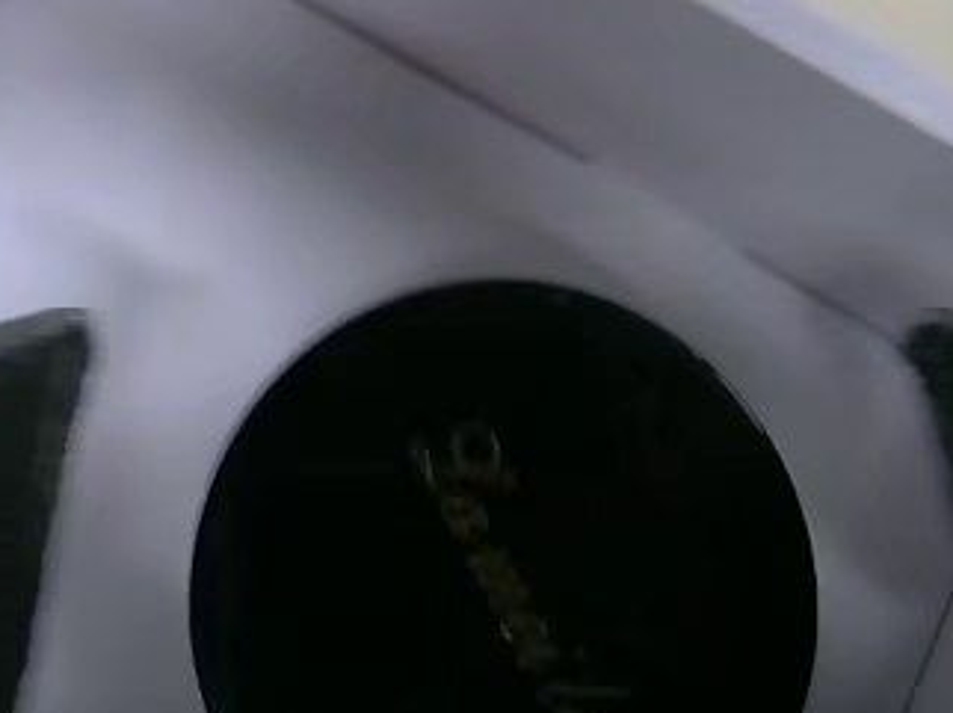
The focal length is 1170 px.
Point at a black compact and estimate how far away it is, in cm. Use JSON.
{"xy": [501, 578], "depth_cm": 8.7}
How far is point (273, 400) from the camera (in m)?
0.090
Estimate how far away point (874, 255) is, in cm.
11.0
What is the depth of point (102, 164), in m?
0.125
